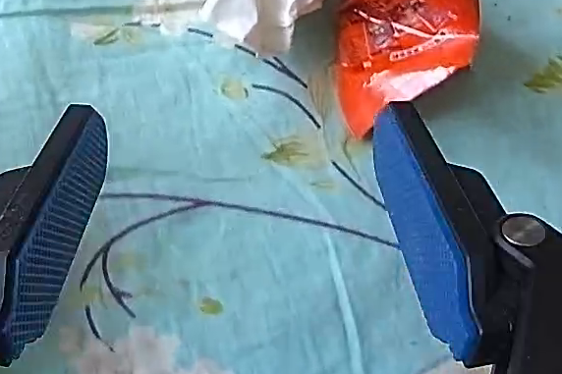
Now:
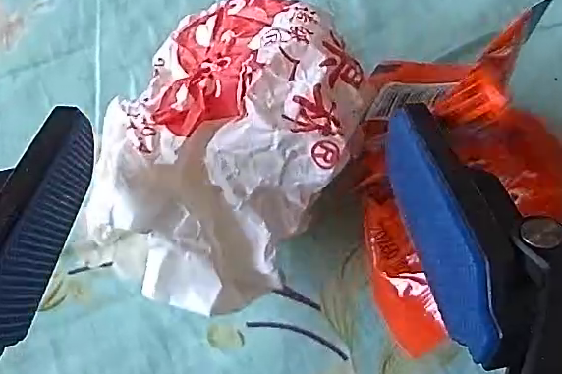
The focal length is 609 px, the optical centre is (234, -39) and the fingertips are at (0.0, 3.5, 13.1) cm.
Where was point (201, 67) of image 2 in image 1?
out of view
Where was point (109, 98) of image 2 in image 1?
out of view
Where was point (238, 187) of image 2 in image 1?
out of view
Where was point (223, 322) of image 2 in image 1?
[237, 76]
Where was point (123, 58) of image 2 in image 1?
out of view
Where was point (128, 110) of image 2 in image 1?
out of view
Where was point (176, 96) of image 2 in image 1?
out of view
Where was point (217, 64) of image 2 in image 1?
out of view
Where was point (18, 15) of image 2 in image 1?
out of view
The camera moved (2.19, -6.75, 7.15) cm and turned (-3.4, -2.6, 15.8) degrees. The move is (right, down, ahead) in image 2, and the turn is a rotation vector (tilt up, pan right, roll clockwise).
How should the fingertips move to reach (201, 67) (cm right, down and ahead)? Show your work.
Same point in image 1: out of view, so can't triangulate
Depth by eye ≈ 13.9 cm
Right of the camera = (x - centre x) × depth / focal length = (201 - 234) × 13.9 / 609 = -0.8 cm
Down from the camera = (y - centre y) × depth / focal length = (67 - (-39)) × 13.9 / 609 = 2.4 cm
Offset = (right, down, depth) - fingertips = (-0.8, 2.4, 13.9) - (0.0, 3.5, 13.1) = (-0.8, -1.1, 0.8) cm
Is that point where the fingertips would close? maybe
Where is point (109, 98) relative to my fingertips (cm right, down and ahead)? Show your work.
Same point in image 1: out of view, so can't triangulate
Depth by eye ≈ 18.4 cm
Right of the camera ≈ -3.9 cm
Down from the camera ≈ 4.3 cm
Offset = (right, down, depth) - fingertips = (-3.9, 4.3, 18.4) - (0.0, 3.5, 13.1) = (-3.9, 0.8, 5.3) cm
Is that point where the fingertips would close? no
